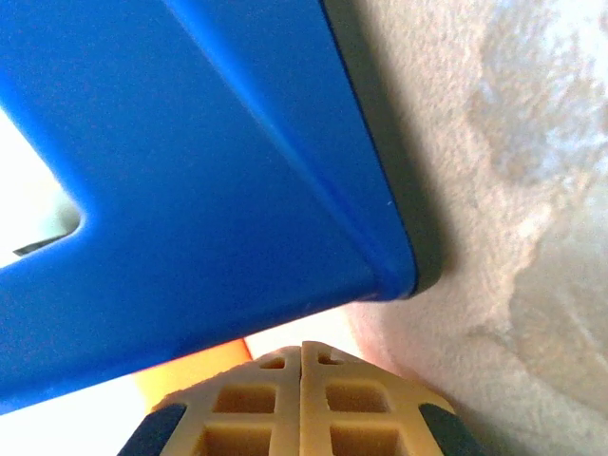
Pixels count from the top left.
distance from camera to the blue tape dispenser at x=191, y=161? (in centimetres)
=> 4.5 centimetres
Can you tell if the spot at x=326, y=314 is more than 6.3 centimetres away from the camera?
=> yep
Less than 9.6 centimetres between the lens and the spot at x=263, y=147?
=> yep
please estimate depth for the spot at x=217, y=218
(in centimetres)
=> 4.5 centimetres
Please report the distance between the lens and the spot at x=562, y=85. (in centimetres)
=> 3.5 centimetres
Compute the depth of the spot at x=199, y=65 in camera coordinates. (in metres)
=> 0.045 metres
